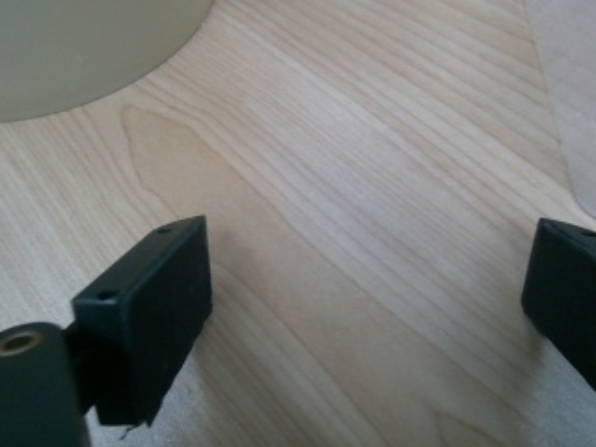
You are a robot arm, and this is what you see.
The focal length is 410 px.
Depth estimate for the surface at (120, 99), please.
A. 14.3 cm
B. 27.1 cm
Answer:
A
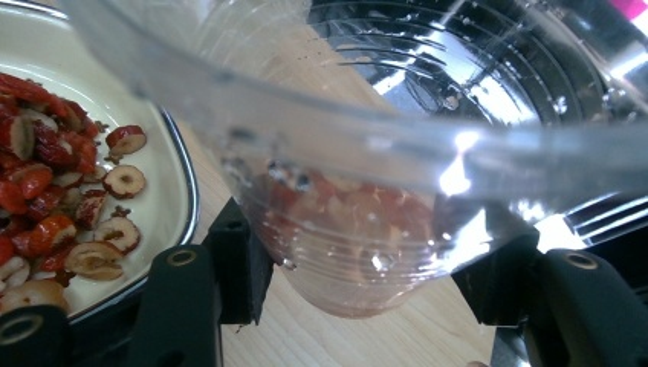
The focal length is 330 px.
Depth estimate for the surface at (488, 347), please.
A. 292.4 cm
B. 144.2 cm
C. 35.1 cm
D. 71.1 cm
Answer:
C
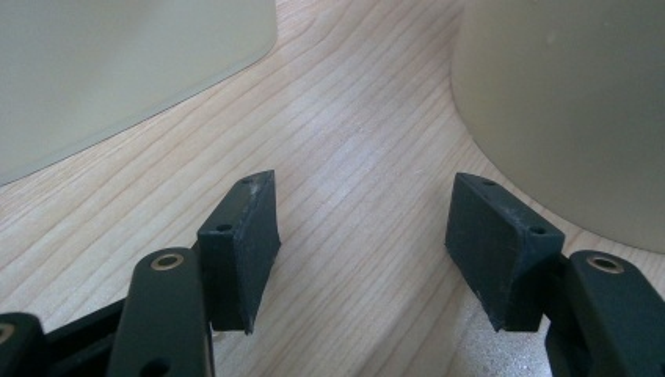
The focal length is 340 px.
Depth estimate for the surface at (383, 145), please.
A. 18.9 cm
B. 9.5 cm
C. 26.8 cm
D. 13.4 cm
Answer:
D
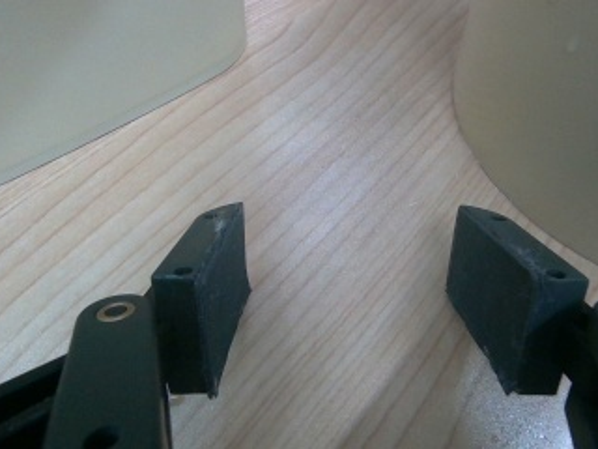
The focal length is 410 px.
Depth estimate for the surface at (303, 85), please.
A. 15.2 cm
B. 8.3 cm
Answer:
A
